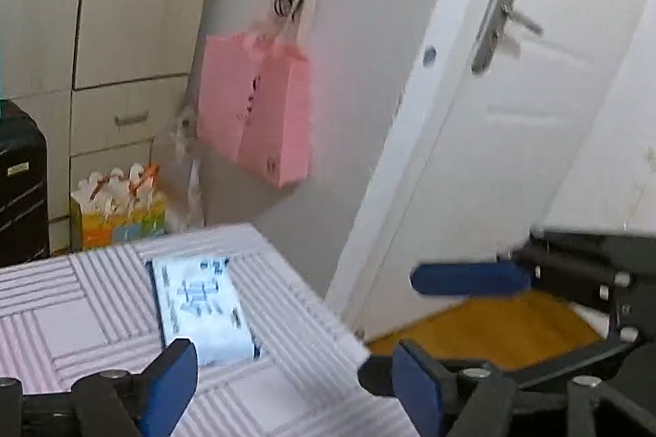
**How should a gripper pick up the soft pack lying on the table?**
Grip it gently by its sides so that the soft pack isn't crushed or torn.

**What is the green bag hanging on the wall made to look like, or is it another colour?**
The hanging bag is pink, not green.

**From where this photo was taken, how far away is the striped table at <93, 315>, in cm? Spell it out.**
Forty-four centimetres

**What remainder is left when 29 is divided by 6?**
The remainder is 5, because 6 times 4 is 24.

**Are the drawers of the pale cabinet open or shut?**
Shut.

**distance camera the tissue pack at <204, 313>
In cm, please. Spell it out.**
Forty-six centimetres

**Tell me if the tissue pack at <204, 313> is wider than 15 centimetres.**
No

